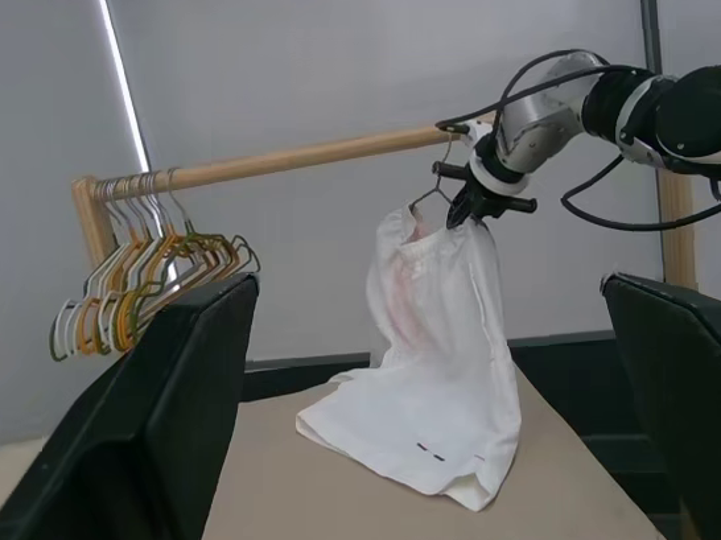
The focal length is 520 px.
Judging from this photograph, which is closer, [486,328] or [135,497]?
[135,497]

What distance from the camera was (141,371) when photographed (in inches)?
2.67

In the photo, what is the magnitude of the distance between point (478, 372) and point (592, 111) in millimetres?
302

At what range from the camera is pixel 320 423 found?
0.62m

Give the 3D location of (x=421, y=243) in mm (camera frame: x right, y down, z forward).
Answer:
(74, -32, 626)

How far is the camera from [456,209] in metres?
0.57

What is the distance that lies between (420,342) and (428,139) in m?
0.27

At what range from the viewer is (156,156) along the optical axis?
1.15 metres

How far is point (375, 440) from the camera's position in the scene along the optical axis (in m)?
0.56

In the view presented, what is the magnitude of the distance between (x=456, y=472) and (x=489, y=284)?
197mm

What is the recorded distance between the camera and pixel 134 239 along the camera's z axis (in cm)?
74.0

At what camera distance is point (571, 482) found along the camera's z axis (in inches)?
16.94

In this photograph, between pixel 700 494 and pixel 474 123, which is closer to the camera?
pixel 700 494

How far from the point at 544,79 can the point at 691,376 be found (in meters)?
0.43

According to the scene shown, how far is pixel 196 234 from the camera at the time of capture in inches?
30.54

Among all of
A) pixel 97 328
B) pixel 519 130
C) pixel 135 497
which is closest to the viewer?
pixel 135 497

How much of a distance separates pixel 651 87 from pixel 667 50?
688 mm

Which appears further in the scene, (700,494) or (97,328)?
(97,328)

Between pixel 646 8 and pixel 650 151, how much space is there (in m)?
0.72

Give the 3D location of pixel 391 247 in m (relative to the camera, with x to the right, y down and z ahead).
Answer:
(0.039, -0.028, 0.661)

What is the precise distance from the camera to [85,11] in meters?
1.05

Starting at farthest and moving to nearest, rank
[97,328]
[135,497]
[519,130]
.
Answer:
[97,328] > [519,130] > [135,497]

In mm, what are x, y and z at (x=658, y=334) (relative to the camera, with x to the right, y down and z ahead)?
(49, 11, 84)
